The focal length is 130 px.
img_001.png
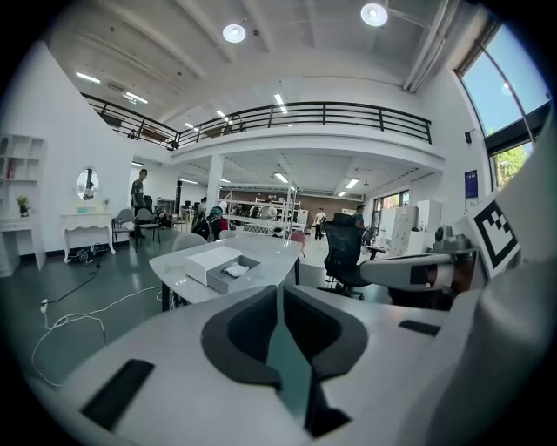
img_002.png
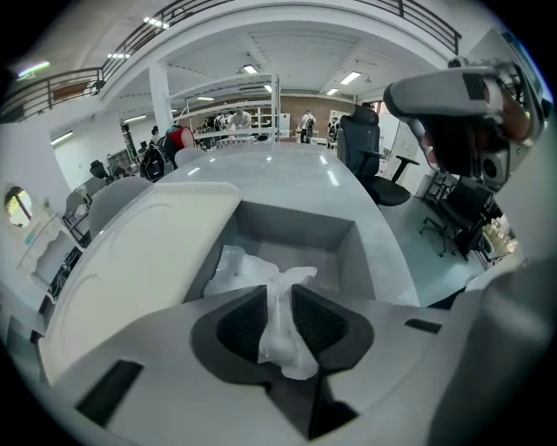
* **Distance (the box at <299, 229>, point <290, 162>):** 0.38 m
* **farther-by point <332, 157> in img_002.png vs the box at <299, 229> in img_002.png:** 0.39 m
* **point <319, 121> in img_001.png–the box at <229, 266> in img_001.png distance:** 3.21 m
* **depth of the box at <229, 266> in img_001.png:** 0.59 m
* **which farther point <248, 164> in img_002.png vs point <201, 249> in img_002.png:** Point <248, 164> in img_002.png
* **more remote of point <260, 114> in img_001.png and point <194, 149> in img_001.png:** Point <194, 149> in img_001.png
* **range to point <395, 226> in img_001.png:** 2.98 m
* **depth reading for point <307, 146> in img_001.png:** 2.35 m
